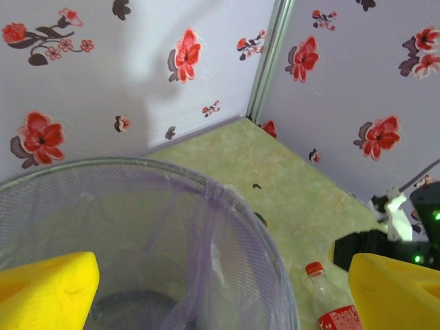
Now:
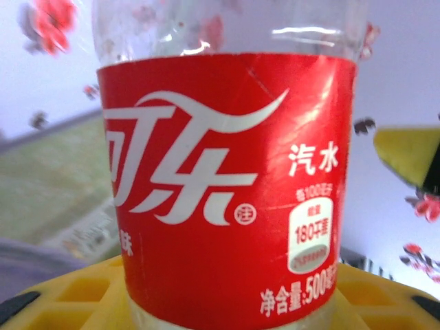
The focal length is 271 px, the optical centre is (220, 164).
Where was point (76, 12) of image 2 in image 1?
[200, 49]
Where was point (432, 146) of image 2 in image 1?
out of view
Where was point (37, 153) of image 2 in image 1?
[168, 156]
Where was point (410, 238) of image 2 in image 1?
out of view
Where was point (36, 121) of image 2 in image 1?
[169, 133]
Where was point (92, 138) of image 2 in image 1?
[206, 146]
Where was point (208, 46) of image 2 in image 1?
out of view
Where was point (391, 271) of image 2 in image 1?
out of view
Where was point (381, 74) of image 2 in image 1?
out of view
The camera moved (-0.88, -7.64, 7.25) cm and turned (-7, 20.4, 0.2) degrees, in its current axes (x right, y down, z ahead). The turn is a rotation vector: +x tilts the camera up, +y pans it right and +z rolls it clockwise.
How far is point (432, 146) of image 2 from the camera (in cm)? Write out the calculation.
In image 1: out of view, so can't triangulate
Depth by eye ≈ 24.2 cm
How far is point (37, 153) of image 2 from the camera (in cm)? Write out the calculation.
In image 1: (168, 156)
Lens distortion: small
Corrected for the turn = (168, 156) rotated by (7, -20.4, -0.2) degrees = (54, 119)
Disparity in y = 119 − 153 = -34 px
Pixels from centre = 119 − 164 = -45 px
Depth = (focal length × move down − pixels from centre × move ahead) / disparity = (271 × (-7.64) − (-45) × 7.25) / (-34) = (-2070.44 − (-326.25)) / (-34) = -1744.19 / (-34) = 51.3 cm
